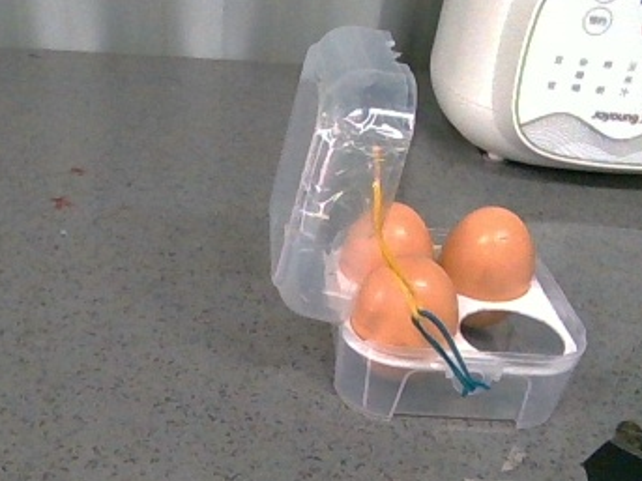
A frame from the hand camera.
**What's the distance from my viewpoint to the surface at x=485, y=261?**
34.2 centimeters.

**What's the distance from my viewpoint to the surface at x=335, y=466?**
28.3 centimeters.

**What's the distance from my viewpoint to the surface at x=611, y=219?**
52.4 centimeters.

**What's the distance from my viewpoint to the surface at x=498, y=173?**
57.2 centimeters.

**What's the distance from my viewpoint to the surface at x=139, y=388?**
30.8 centimeters.

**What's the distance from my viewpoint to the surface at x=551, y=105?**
52.1 centimeters.

